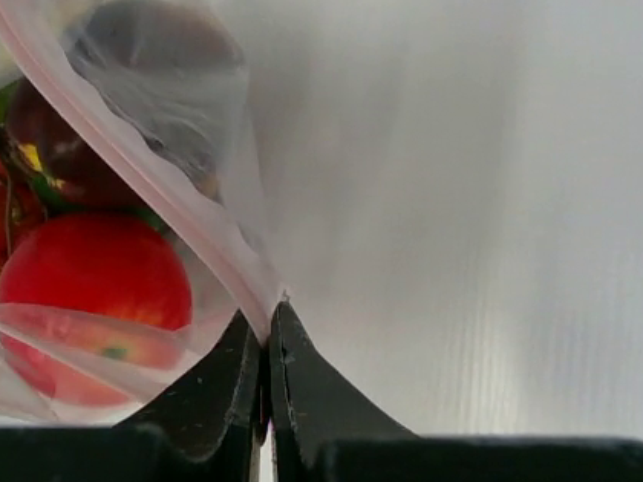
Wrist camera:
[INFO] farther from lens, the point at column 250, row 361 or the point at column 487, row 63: the point at column 487, row 63
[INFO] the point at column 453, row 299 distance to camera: 12.0 inches
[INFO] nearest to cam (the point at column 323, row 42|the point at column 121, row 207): the point at column 121, row 207
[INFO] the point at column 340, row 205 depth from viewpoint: 13.2 inches
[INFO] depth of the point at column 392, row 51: 13.1 inches
